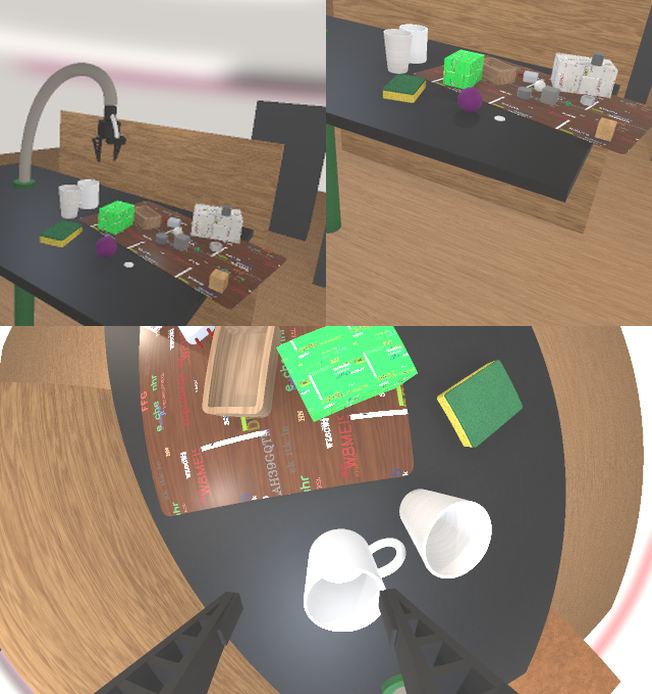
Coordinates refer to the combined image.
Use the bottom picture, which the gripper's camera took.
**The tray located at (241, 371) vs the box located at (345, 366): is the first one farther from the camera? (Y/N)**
Y

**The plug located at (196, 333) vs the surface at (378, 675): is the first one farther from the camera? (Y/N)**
N

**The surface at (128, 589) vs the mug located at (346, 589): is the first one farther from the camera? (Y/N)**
Y

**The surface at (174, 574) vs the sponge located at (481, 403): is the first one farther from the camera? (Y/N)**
Y

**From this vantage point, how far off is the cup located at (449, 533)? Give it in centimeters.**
24.5cm

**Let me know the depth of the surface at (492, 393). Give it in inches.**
8.5in

